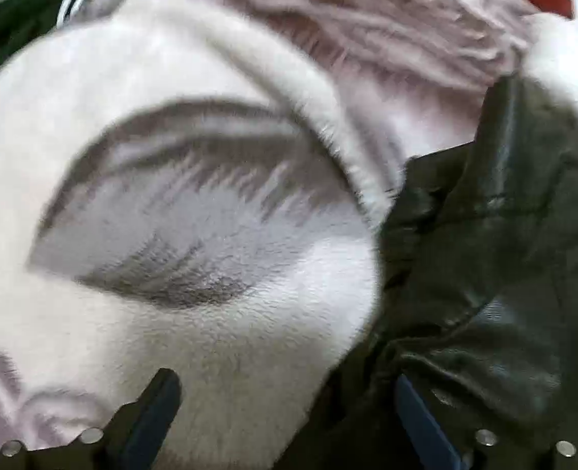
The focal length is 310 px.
In this picture, how far from the camera is the blanket at pixel (129, 185), in cm? If something is missing from the image, reply "missing".

17 cm

How far away from the viewer does the surface at (383, 292) sit, in cm?

15 cm

